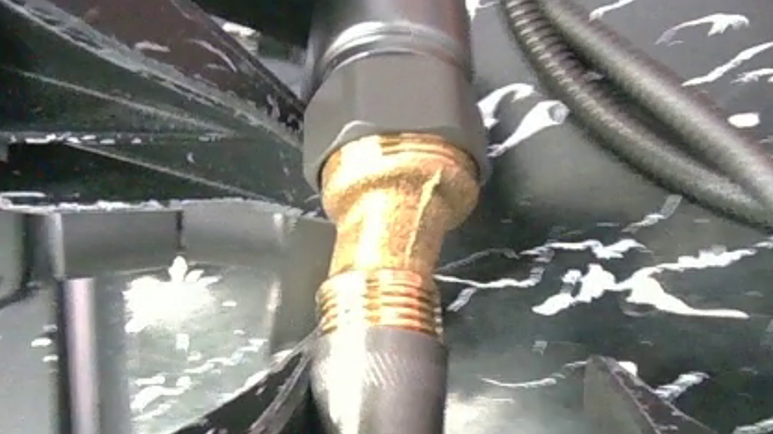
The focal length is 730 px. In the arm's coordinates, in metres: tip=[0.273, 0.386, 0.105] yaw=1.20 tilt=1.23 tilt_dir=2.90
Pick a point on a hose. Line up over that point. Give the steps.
Hose: at (375, 416)
Where the gripper would land: (469, 369)
Gap right in the picture ≈ 0.003 m
Gap up in the picture ≈ -0.016 m
Picture right, in the arm's axes = (cos(yaw), sin(yaw)) = (cos(1.20), sin(1.20)) = (0.362, 0.932)
Picture up, in the arm's axes = (-sin(yaw), cos(yaw)) = (-0.932, 0.362)
Move = gap right * picture right + gap up * picture up = 0.003 * (0.362, 0.932) + (-0.016) * (-0.932, 0.362) = (0.016, -0.003) m
Goal = tip + move = (0.273, 0.386) + (0.016, -0.003) = (0.289, 0.383) m
Length of the move = sqrt(0.016^2 + (-0.003)^2) = 0.016 m
Lined up before the move (within 0.02 m)? 0.016 < 0.02, so yes
